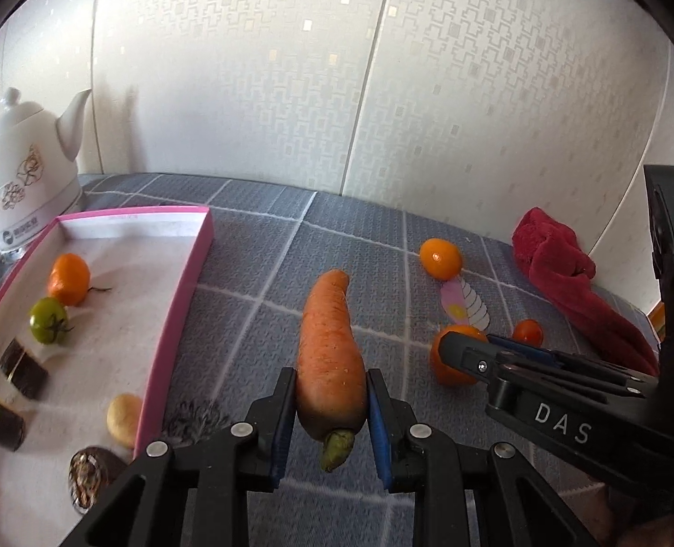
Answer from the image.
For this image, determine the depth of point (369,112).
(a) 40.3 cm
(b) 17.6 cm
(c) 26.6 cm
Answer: (c) 26.6 cm
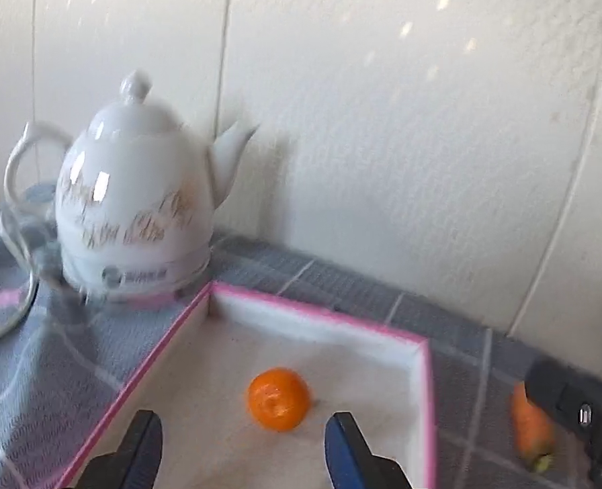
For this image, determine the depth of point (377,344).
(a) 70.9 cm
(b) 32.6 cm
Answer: (b) 32.6 cm
